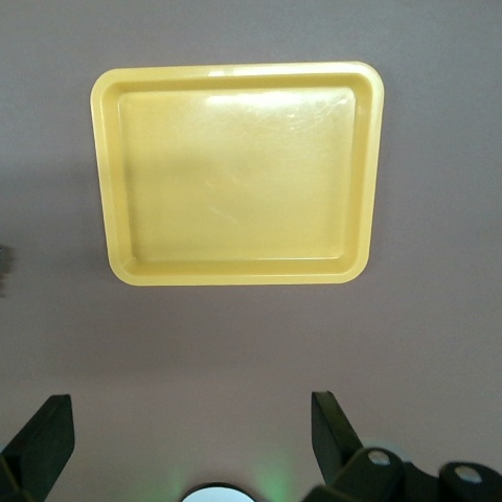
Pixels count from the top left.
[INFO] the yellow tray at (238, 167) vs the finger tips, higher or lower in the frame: higher
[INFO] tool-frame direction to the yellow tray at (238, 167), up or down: up
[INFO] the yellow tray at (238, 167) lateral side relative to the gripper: right
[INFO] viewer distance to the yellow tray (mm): 505
